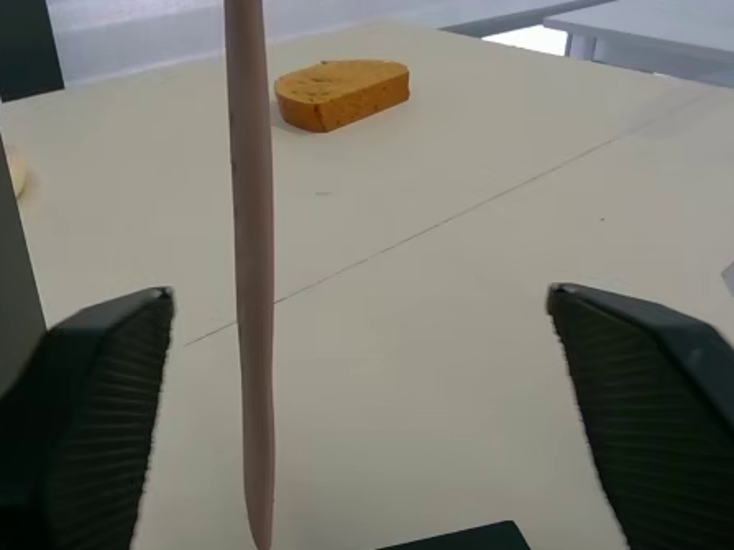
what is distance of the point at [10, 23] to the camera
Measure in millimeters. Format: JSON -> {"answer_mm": 624}
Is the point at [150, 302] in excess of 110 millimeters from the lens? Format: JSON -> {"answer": false}
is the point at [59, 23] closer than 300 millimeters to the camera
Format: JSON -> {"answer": false}
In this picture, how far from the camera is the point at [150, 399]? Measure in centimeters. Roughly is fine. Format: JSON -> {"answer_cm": 9}
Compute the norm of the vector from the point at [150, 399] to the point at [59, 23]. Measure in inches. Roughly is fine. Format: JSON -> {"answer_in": 28}
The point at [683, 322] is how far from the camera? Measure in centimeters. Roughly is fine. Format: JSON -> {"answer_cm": 8}
